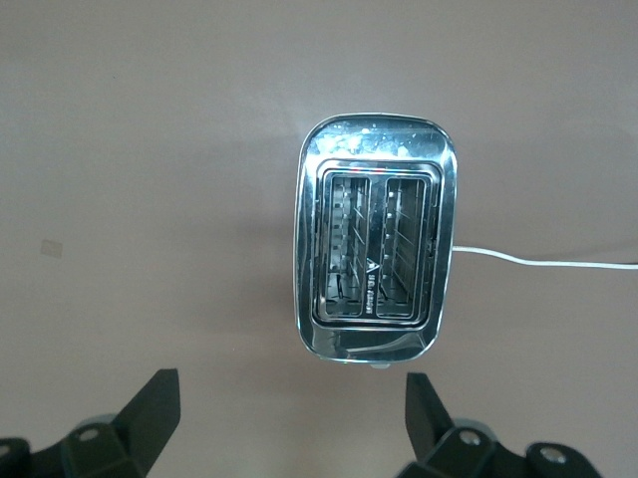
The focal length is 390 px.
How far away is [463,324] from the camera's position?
58.8cm

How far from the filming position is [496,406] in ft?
2.02

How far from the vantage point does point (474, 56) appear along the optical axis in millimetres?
515

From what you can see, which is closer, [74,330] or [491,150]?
[491,150]

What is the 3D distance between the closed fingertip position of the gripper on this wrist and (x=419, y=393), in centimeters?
5.5

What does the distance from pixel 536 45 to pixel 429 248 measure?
352 mm

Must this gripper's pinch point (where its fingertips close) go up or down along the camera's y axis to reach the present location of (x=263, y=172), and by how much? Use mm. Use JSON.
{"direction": "up", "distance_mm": 155}

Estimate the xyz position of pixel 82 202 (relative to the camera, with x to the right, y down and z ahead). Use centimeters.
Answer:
(-34.3, -5.4, 54.8)

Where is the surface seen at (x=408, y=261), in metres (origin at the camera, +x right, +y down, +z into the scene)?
(0.092, 0.022, 0.410)

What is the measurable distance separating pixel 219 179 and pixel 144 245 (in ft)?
0.49

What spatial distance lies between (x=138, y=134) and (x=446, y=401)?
0.61 metres

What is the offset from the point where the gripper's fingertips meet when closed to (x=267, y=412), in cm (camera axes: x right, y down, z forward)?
(-7.5, 21.6, 45.1)

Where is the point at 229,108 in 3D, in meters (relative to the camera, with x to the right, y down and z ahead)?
(-0.125, -0.181, 0.526)

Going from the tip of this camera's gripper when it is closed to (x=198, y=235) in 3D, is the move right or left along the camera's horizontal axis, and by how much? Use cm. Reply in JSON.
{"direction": "left", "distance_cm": 16.7}

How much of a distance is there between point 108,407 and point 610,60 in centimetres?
89.8

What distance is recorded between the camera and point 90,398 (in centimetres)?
60.8

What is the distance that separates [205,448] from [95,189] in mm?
442

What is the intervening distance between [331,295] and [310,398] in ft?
0.94

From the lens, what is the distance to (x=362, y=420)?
61.9cm

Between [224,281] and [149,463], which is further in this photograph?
[224,281]

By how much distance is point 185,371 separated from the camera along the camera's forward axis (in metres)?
0.60

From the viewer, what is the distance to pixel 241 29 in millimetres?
506

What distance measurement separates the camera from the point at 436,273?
0.39m

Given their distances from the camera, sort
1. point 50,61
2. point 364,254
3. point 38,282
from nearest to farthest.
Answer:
point 364,254
point 50,61
point 38,282

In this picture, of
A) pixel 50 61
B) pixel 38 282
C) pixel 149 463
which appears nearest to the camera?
pixel 149 463

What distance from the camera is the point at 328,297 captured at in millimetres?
397

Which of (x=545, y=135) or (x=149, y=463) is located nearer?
(x=149, y=463)
